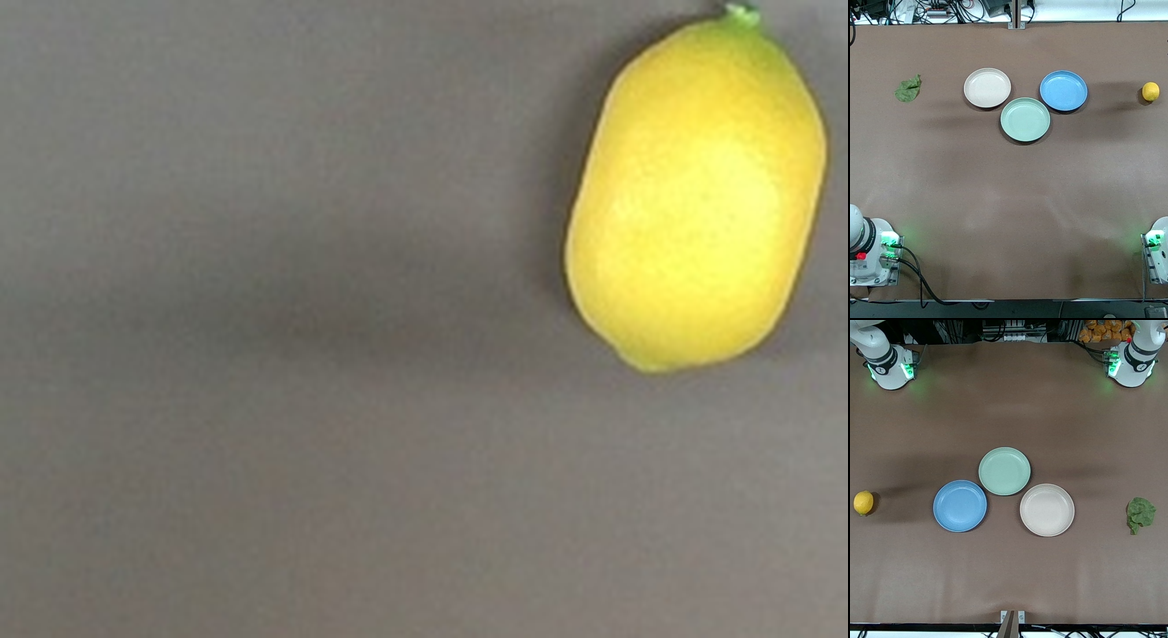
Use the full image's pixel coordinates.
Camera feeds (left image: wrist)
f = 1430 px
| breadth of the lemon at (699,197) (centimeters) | 5.5 |
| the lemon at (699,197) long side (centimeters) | 9.2 |
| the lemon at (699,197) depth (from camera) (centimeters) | 32.9 |
